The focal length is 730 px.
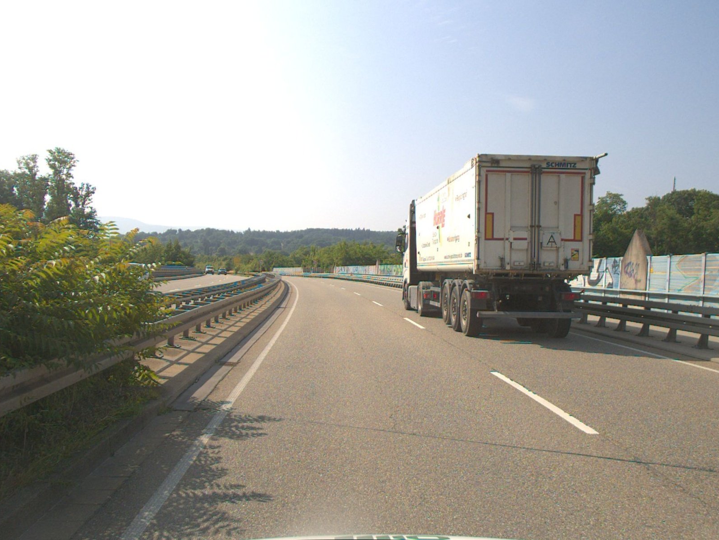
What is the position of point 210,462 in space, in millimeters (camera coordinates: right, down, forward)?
(-1184, 1456, 5774)

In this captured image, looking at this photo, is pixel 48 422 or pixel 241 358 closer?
pixel 48 422

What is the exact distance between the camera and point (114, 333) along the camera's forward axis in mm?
6471

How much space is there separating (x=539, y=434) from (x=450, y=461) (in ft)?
4.43

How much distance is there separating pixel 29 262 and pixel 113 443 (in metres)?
1.53

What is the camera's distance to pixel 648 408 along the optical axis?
820 cm

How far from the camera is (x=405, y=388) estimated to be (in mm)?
9320

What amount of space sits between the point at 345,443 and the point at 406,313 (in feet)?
59.5

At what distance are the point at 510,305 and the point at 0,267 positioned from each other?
37.8 feet

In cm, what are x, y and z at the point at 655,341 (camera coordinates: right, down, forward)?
(630, 145, 1549)

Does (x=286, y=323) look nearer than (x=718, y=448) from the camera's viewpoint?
No

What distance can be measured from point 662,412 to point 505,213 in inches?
283

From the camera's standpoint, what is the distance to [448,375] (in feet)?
34.5

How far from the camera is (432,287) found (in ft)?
73.8

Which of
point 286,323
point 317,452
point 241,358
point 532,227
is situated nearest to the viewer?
point 317,452

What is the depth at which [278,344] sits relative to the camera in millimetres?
14473

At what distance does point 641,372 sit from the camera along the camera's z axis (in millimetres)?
11108

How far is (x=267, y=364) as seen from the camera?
11439 millimetres

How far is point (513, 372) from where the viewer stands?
10825 mm

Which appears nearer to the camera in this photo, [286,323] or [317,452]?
[317,452]

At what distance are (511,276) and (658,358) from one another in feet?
14.1

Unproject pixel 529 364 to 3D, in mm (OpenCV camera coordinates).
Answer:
(2780, 1468, 11892)

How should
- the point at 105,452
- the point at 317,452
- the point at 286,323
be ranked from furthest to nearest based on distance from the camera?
the point at 286,323
the point at 317,452
the point at 105,452
